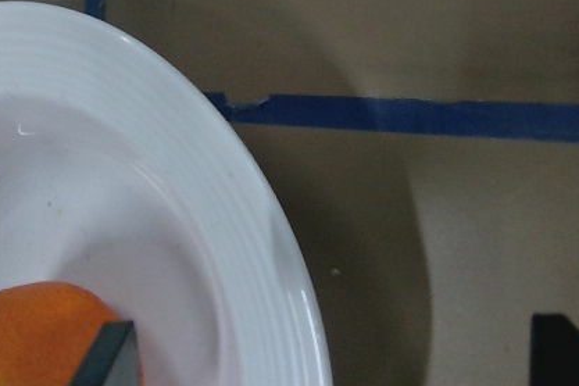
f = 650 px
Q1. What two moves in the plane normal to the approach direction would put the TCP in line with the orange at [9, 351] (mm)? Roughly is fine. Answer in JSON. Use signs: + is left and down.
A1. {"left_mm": 86, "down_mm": 13}

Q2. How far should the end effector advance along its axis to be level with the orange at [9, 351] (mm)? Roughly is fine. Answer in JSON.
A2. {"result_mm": 14}

